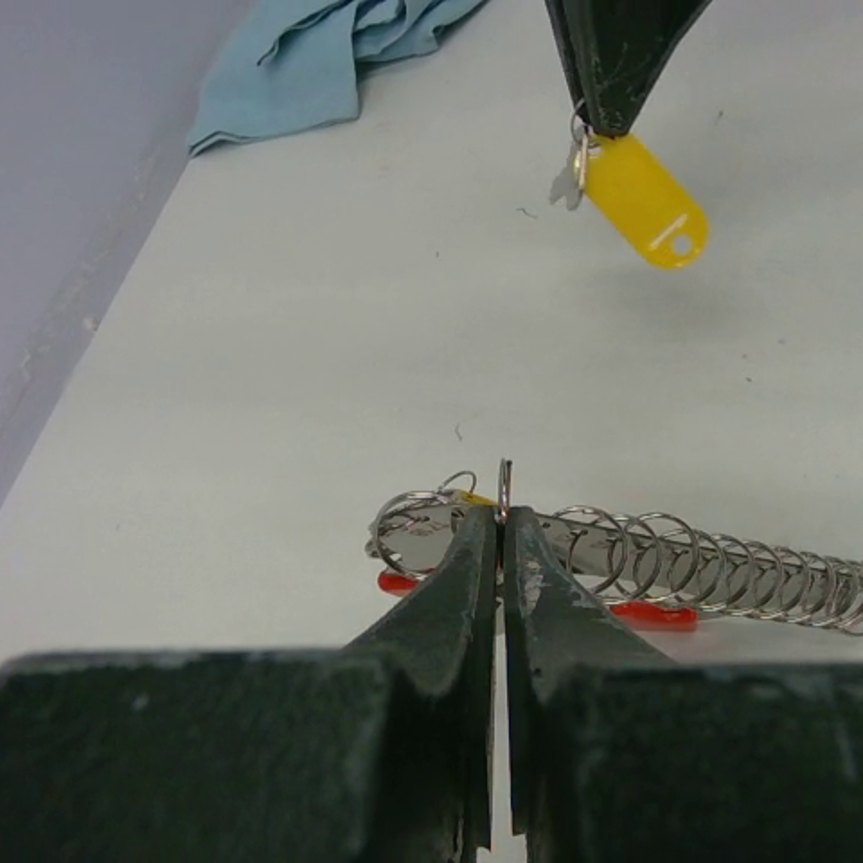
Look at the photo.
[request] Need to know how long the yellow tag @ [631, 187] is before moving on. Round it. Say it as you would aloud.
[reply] four centimetres
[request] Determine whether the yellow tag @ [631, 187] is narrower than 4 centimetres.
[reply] yep
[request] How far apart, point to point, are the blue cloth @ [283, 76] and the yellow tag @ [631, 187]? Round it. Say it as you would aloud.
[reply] forty-five centimetres
